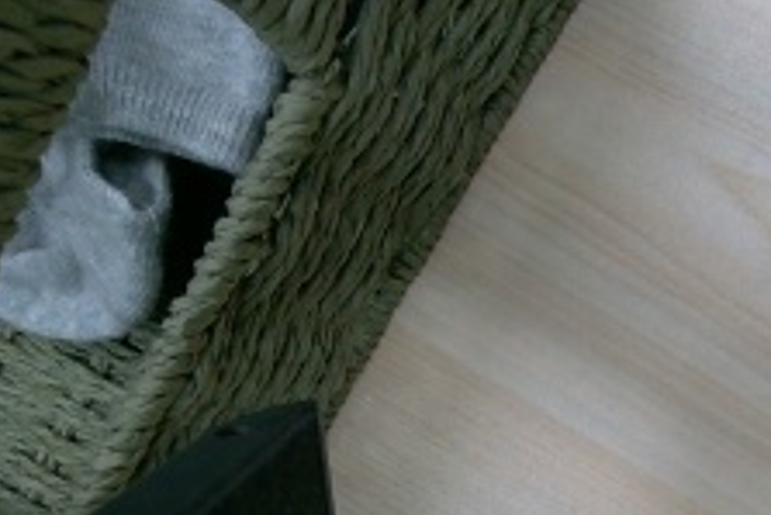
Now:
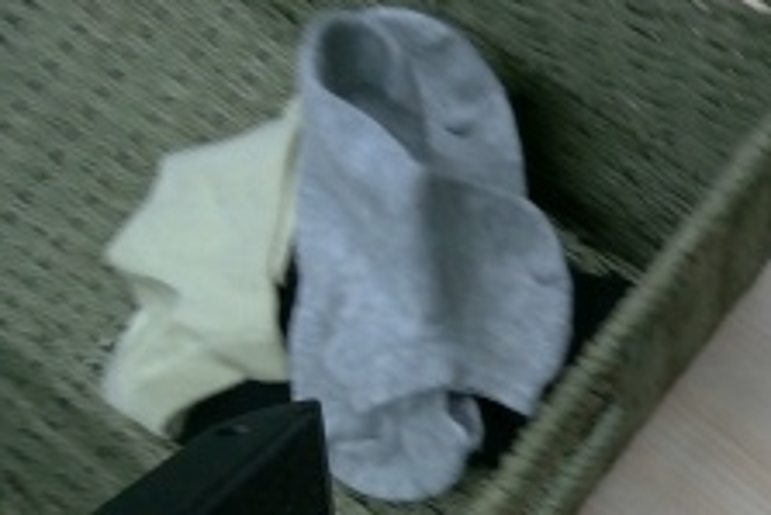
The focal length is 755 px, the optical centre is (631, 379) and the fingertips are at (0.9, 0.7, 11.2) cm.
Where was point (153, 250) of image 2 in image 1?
out of view
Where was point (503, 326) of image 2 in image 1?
[184, 39]
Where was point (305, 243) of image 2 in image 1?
out of view
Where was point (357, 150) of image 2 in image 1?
out of view
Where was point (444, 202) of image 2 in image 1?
out of view
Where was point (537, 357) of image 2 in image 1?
[240, 76]
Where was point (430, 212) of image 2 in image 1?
out of view
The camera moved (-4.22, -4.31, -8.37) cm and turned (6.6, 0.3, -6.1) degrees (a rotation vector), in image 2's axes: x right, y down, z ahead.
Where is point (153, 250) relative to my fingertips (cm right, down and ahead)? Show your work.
Match in image 1: out of view, so can't triangulate
Estimated depth ≈ 26.1 cm
Right of the camera ≈ -16.7 cm
Down from the camera ≈ -4.5 cm
Offset = (right, down, depth) - fingertips = (-16.7, -4.5, 26.1) - (0.9, 0.7, 11.2) = (-17.6, -5.2, 14.9) cm
Would the fingertips close on that exact spot? no
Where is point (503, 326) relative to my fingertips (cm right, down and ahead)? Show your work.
Match in image 1: (184, 39)
Lens distortion: small
With the camera's turn undone = (184, 39) rotated by (-6.6, -0.3, 6.1) degrees = (232, 95)
Parallax in x = 232 - 503 = -271 px
Pixels from centre = 232 - 631 = -399 px
Depth = (focal length * move right - pixels from centre * move ahead) / parallax = (755 * (-4.22) - (-399) * (-8.37)) / (-271) = (-3186.1 - 3339.63) / (-271) = -6525.73 / (-271) = 24.1 cm
Right of the camera = (x - centre x) * depth / focal length = (503 - 631) * 24.1 / 755 = -4.1 cm
Down from the camera = (y - centre y) * depth / focal length = (326 - 379) * 24.1 / 755 = -1.7 cm
Offset = (right, down, depth) - fingertips = (-4.1, -1.7, 24.1) - (0.9, 0.7, 11.2) = (-5.0, -2.4, 12.9) cm
Would the fingertips close on that exact spot? no
